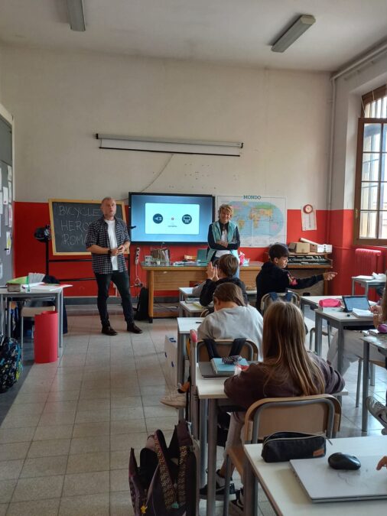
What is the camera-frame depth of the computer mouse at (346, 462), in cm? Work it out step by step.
Edge pixels: (327, 460), (360, 462)
True size across the view ≈ 9.0 cm
Size in the image = √((360 - 327)² + (462 - 460)²) = 33 px
Focal length ≈ 490 px
Distance from the camera = focal length · true size / size in the image = 490 · 9.0 / 33 = 133.6 cm
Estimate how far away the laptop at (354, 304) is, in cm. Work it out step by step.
Edge pixels: (343, 304), (369, 302)
True size across the view ≈ 20.5 cm
Size in the image = √((369 - 343)² + (304 - 302)²) = 26 px
Distance from the camera = focal length · true size / size in the image = 490 · 20.5 / 26 = 386.3 cm
